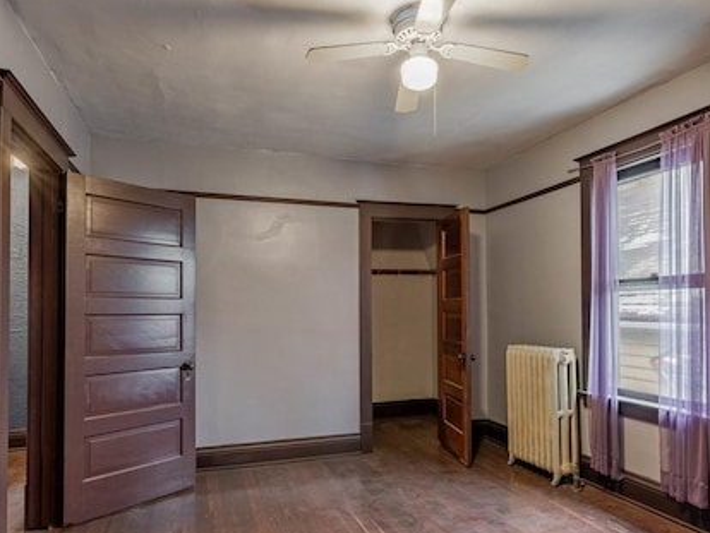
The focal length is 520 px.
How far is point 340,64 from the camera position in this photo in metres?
2.96

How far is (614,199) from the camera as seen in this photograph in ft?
11.5

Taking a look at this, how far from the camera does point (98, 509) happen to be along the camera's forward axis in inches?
125

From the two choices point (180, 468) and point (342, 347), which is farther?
point (342, 347)

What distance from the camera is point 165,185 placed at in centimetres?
429

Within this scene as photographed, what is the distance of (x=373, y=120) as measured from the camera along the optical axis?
12.5 feet

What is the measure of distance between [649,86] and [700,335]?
1552 mm

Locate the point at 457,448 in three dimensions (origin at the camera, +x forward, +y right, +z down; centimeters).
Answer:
(438, 89, 158)

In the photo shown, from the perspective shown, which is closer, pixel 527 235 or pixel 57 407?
pixel 57 407

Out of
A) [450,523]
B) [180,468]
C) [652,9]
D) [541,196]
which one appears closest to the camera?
[652,9]

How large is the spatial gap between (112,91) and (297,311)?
6.97ft

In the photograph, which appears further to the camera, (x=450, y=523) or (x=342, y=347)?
(x=342, y=347)

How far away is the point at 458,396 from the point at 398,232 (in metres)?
2.46

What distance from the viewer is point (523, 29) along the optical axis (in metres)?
2.60

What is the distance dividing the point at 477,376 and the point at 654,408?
1.97m

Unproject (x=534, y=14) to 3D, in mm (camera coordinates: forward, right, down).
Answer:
(2462, 833, -1159)

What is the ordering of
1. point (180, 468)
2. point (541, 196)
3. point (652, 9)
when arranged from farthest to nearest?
1. point (541, 196)
2. point (180, 468)
3. point (652, 9)

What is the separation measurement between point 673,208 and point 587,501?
195 cm

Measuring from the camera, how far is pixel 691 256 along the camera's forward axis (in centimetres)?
290

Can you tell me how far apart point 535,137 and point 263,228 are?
7.77 feet

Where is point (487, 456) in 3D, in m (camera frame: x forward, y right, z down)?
(4.43, 1.17, 1.67)

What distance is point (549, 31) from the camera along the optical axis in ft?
8.57

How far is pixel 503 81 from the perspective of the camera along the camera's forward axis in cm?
319
